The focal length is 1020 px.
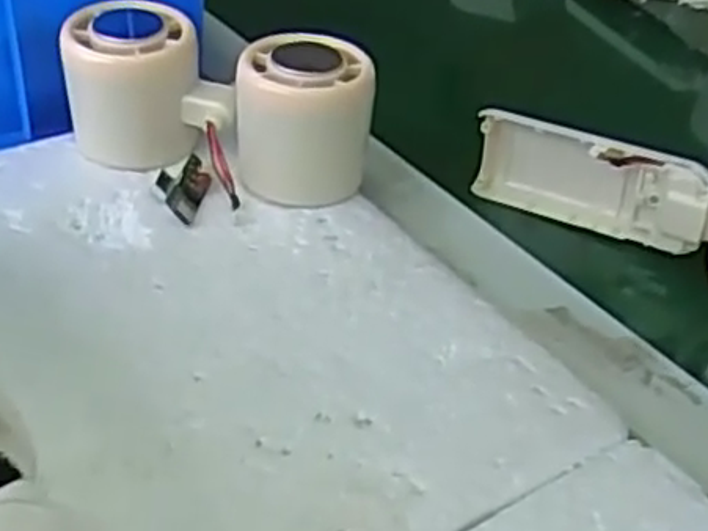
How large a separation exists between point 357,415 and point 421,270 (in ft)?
0.27

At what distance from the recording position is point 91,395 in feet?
1.10

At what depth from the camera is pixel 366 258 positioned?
40.4 cm

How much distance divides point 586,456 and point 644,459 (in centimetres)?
1.9

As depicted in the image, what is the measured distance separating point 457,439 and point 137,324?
0.12 meters

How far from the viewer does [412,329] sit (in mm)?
366

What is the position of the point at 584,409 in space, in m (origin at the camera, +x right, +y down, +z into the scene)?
(0.078, 0.049, 0.343)

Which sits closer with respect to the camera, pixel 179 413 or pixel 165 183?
pixel 179 413

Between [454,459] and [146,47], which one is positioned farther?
[146,47]

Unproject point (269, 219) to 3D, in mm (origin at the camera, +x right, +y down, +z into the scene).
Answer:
(-35, -19, 420)

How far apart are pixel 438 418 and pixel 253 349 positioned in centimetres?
7.0

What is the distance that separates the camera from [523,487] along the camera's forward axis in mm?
313

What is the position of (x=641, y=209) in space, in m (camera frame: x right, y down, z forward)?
(0.123, -0.024, 0.434)

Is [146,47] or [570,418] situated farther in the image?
[146,47]

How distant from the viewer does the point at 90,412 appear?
32.9 cm

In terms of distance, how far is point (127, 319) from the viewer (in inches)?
14.53

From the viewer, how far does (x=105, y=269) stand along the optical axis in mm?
396

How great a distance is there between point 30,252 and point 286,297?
0.10 m

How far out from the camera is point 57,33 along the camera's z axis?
0.44 meters

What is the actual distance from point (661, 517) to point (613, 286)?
169 millimetres

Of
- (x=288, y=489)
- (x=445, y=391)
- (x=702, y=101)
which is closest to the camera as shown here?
(x=288, y=489)

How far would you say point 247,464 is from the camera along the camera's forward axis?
1.039 feet

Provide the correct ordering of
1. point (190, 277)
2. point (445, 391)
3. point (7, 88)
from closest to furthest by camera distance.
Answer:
point (445, 391)
point (190, 277)
point (7, 88)
